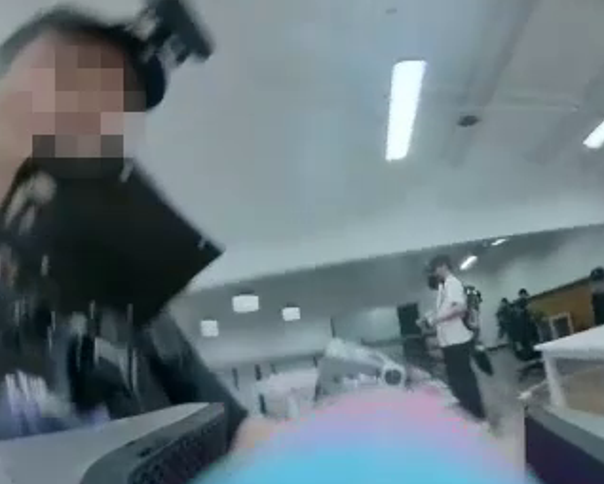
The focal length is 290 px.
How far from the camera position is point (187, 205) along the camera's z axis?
208.69 inches

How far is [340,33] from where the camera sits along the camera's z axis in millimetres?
2842

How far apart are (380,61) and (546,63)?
2.181 m

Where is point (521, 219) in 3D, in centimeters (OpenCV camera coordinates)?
(387.4, -48.7, 416.7)

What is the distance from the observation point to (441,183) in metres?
4.771

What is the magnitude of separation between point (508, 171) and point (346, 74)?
3.645 metres

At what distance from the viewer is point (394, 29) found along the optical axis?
8.931ft

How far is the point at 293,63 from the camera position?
325.7 centimetres

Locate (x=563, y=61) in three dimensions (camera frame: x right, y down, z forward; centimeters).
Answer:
(316.8, -248.2, 241.3)

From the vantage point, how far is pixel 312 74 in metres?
3.391

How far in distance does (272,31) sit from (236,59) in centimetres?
56.0

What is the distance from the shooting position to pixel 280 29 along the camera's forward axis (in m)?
2.841

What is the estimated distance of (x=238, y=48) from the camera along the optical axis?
305.4 cm

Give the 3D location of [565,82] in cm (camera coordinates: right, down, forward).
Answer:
(347.5, -238.0, 267.3)

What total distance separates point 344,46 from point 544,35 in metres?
2.381

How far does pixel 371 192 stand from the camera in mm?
4978
